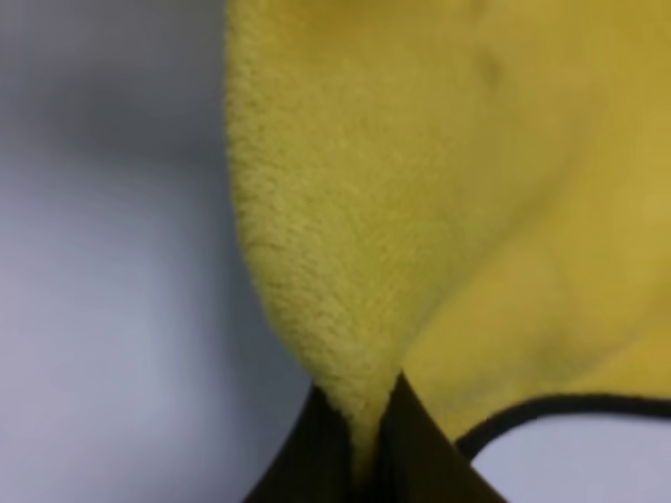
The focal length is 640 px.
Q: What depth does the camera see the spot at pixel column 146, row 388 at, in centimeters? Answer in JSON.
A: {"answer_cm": 22.3}
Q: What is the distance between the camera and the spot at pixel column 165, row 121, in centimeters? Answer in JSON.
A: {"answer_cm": 21.0}
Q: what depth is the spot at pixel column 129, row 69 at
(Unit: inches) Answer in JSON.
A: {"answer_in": 8.3}
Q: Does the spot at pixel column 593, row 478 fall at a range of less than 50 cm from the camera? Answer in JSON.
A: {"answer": true}
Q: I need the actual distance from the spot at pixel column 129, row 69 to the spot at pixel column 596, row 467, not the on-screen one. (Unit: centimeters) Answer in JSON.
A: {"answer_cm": 23.5}
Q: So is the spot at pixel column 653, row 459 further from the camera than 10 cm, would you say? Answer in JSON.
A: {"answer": true}
